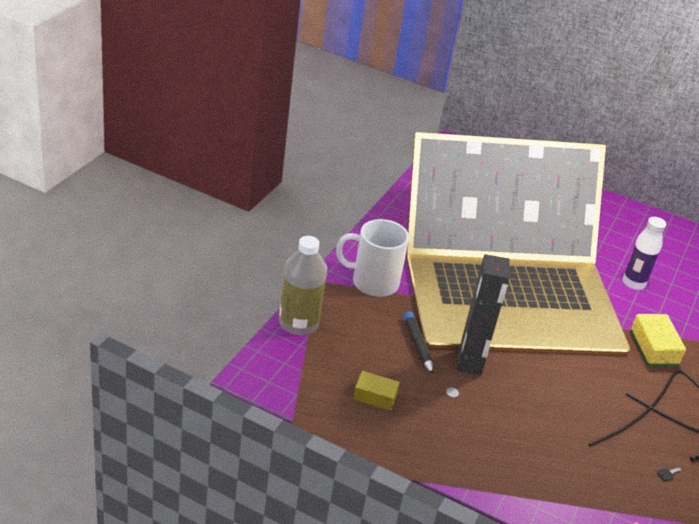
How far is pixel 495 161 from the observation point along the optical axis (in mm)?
1839

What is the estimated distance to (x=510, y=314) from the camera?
174.0 cm

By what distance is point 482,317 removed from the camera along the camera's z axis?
5.115 ft

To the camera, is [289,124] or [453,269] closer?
[453,269]

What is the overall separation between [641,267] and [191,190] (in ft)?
5.06

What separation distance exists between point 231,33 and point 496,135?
0.84m

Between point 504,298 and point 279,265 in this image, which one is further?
point 279,265

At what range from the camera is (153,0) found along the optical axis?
270.6 cm

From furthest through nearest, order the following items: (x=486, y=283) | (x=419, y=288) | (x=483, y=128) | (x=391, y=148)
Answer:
(x=391, y=148) → (x=483, y=128) → (x=419, y=288) → (x=486, y=283)

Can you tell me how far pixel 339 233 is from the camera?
9.607 feet

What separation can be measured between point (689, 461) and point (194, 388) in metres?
0.80

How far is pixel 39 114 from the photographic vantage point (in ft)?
8.99

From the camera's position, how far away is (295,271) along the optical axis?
1584 millimetres

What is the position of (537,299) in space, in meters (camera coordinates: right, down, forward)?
(0.325, 0.065, 1.779)

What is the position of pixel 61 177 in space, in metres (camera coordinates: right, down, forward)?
(-0.822, -0.242, 2.940)

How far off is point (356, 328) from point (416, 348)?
10.6 cm

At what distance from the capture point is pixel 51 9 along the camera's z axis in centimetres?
265.8
